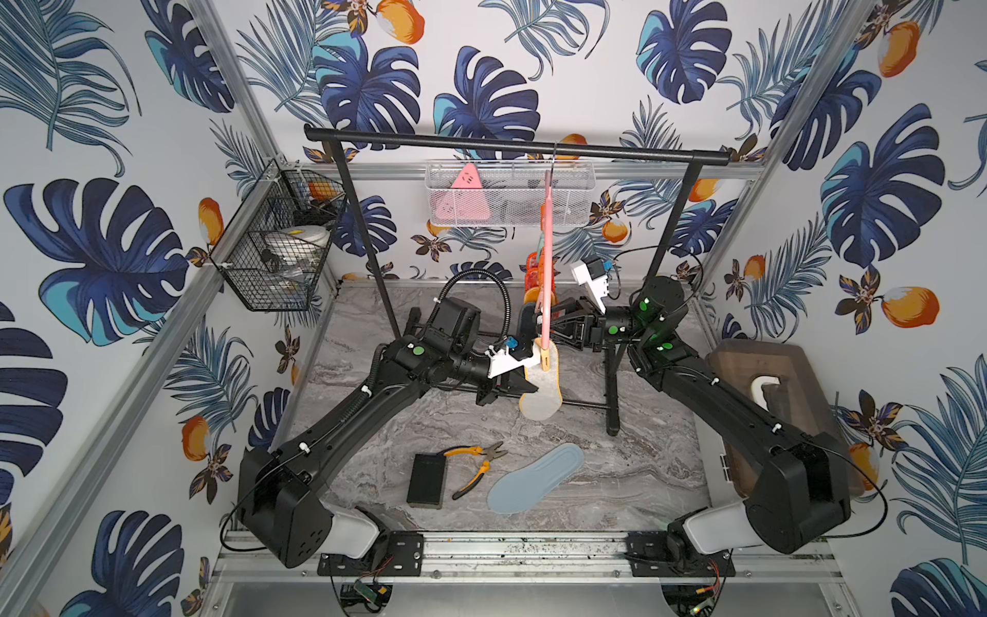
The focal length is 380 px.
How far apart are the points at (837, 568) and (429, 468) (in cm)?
83.5
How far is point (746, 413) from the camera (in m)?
0.49
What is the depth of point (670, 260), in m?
1.20
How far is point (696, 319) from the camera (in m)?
1.17
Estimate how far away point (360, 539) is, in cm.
61.6
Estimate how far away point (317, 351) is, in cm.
111.1
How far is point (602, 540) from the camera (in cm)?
79.0
